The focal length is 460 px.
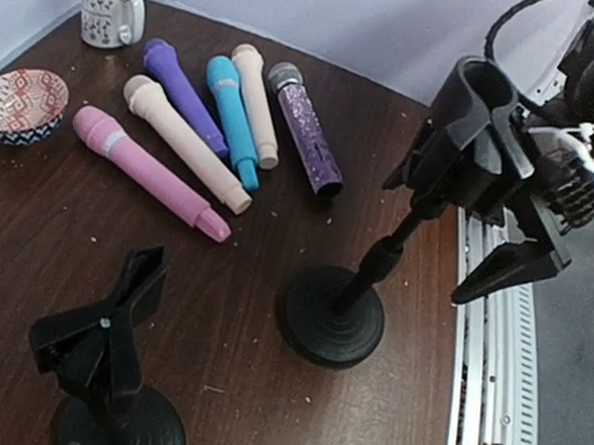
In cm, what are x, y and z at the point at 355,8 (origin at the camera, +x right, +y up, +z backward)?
(10.8, 38.9, -76.7)

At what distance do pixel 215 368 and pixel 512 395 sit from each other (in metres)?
0.343

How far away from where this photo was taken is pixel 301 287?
468mm

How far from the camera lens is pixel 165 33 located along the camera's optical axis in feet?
2.306

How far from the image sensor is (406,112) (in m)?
0.759

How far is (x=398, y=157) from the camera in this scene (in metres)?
0.671

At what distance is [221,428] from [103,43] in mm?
568

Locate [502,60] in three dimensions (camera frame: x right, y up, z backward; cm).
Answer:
(38.4, 30.4, -76.0)

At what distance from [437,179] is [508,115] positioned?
0.199ft

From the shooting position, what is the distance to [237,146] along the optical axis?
544mm

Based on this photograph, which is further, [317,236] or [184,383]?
[317,236]

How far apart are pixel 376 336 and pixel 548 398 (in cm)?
25.4

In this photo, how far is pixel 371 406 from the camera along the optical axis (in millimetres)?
418

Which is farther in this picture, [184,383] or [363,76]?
[363,76]

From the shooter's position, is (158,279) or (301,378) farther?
(301,378)

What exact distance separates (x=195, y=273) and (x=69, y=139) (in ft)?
0.789

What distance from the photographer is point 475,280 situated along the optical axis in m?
0.314

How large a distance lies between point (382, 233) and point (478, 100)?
0.327 metres

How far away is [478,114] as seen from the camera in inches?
9.72

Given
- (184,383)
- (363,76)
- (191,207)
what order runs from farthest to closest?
(363,76) → (191,207) → (184,383)

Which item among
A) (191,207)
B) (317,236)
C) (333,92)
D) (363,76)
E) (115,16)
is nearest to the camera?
(191,207)

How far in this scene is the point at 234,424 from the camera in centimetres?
37.0

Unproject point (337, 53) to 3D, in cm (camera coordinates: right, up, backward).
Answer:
(8.0, 32.8, -84.4)
